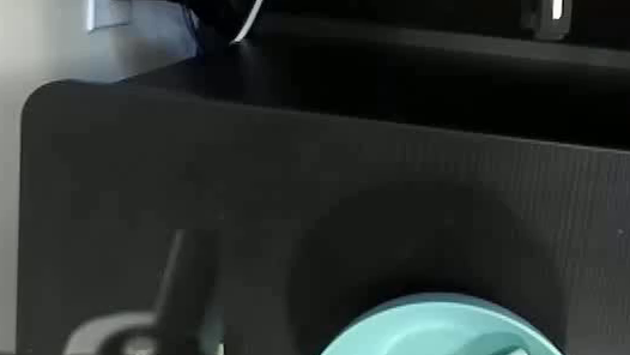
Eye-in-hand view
Question: At what distance from the camera does the bowl seen at x=394, y=344 appear?
1. 559 millimetres
2. 387 millimetres
3. 808 millimetres
4. 267 millimetres
Answer: 1. 559 millimetres

Question: What's the camera's distance to the surface at x=132, y=30?
1. 1051 millimetres
2. 552 millimetres
Answer: 1. 1051 millimetres

Question: how far between the bowl seen at x=394, y=344 and the surface at x=89, y=31
1. 540 millimetres
2. 270 millimetres
3. 135 millimetres
Answer: 1. 540 millimetres

Question: What is the depth value of the surface at x=89, y=31?
1. 931 millimetres
2. 649 millimetres
Answer: 1. 931 millimetres

Question: Compared with the surface at x=550, y=323, is the surface at x=85, y=44 closer to the camera?
1. No
2. Yes
Answer: 1. No

Question: Depth of the surface at x=478, y=324 from the viewer?
1. 79 millimetres
2. 545 millimetres
3. 150 millimetres
4. 286 millimetres
Answer: 2. 545 millimetres

